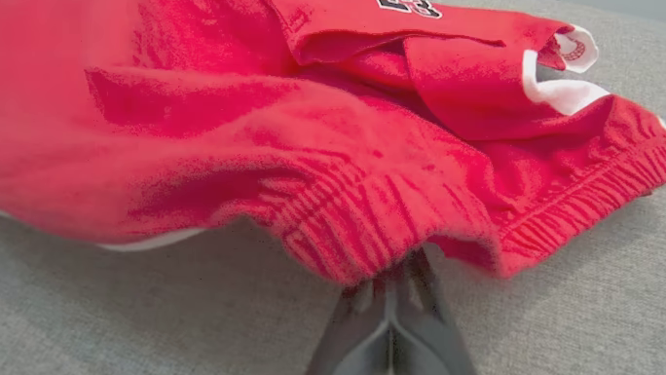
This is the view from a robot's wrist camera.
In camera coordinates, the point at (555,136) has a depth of 0.192 metres.
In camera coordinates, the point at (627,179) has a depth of 0.175 metres.
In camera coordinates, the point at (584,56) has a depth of 0.237 metres.
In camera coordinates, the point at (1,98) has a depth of 0.187 metres.
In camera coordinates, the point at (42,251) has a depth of 0.191 metres.
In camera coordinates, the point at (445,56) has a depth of 0.196 metres.
